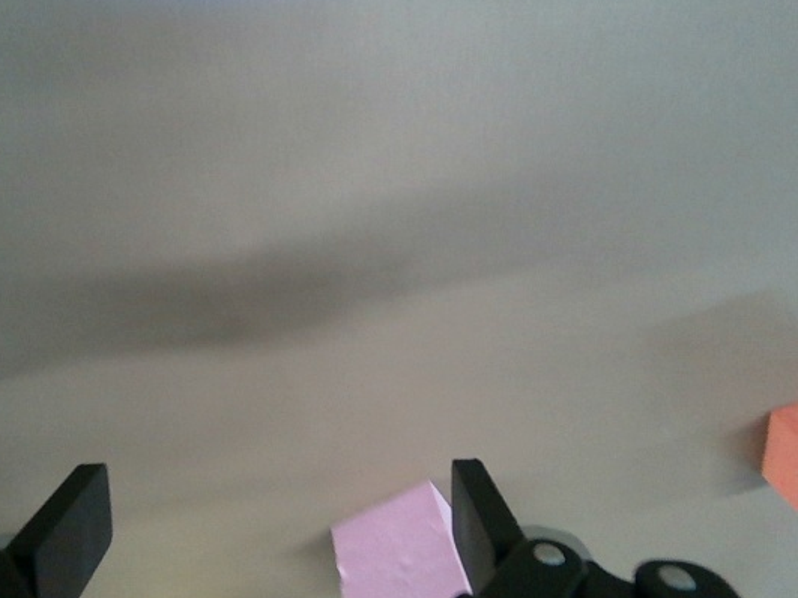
According to the camera on the gripper, do we move up or down to point at the pink block near column 399, row 565? Answer in a sentence.
Pointing the TCP at the pink block near column 399, row 565 means moving it in the image down.

How far from the camera would you say the pink block near column 399, row 565 is? Answer in a sentence.
Along the camera's viewing axis, the pink block near column 399, row 565 is 0.283 metres out.

Looking at the image, is the pink block near column 399, row 565 situated on the gripper's left or right? Answer in a sentence.
With respect to the fingers, the pink block near column 399, row 565 is located on the right.

